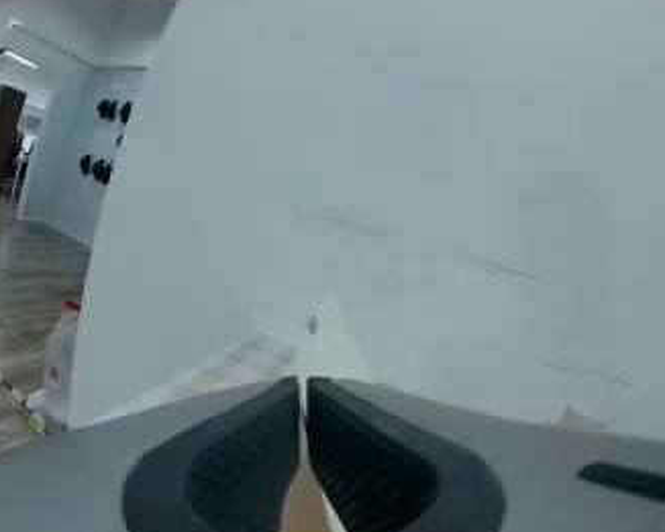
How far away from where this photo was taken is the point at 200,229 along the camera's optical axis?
669mm

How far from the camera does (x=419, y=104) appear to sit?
57.6 centimetres

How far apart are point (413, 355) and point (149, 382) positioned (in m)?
0.66

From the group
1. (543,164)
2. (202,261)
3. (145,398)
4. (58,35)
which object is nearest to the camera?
(145,398)

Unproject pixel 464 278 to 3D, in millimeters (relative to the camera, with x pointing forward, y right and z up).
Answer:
(580, 253, -26)

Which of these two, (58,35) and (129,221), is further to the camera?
(58,35)

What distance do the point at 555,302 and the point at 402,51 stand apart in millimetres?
606

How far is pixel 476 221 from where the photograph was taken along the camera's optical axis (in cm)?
57.1

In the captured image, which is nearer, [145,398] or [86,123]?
[145,398]

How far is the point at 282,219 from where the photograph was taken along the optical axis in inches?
24.99

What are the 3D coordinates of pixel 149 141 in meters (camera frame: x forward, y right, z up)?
(0.687, -0.483, 0.327)

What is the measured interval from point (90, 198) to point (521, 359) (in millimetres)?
4190

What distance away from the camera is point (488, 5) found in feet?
1.74

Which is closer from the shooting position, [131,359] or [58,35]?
[131,359]

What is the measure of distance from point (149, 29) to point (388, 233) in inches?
154.44

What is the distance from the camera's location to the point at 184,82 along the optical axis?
66.5 centimetres

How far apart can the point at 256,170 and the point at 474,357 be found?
597 mm

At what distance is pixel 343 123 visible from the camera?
1.979 ft

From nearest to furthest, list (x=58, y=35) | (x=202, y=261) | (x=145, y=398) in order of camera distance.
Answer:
(x=145, y=398)
(x=202, y=261)
(x=58, y=35)

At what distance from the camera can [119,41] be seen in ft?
8.95

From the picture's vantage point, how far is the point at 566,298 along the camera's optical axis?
54.7 cm

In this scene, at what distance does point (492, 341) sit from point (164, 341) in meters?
0.74

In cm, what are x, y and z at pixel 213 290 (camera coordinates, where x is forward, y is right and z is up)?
(66.8, -27.0, -6.0)
